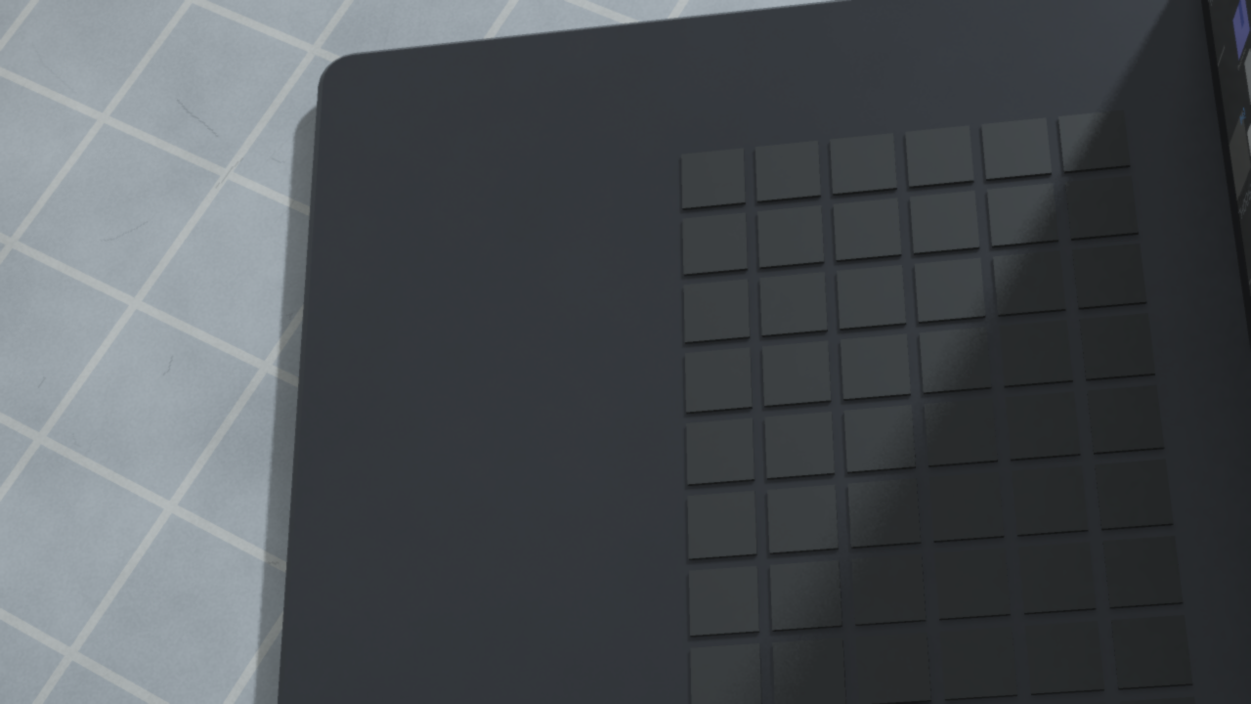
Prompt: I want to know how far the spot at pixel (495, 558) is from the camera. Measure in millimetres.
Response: Approximately 560 millimetres

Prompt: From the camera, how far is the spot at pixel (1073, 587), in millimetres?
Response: Approximately 530 millimetres

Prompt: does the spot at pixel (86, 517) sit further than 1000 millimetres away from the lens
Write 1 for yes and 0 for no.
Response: 0

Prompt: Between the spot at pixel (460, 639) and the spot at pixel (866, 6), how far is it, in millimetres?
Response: Approximately 197 millimetres

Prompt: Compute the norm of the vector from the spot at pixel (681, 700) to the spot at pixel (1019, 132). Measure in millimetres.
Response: Approximately 166 millimetres

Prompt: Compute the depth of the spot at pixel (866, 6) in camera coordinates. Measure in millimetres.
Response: Approximately 612 millimetres

